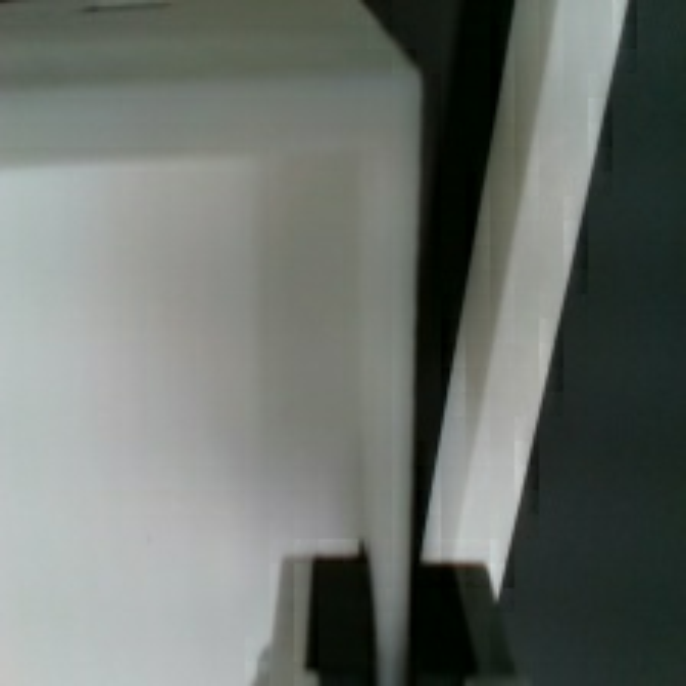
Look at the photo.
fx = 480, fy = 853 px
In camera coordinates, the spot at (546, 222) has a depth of 15 cm.
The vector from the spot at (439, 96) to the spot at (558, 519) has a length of 12 cm.
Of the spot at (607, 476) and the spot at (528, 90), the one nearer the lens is the spot at (528, 90).
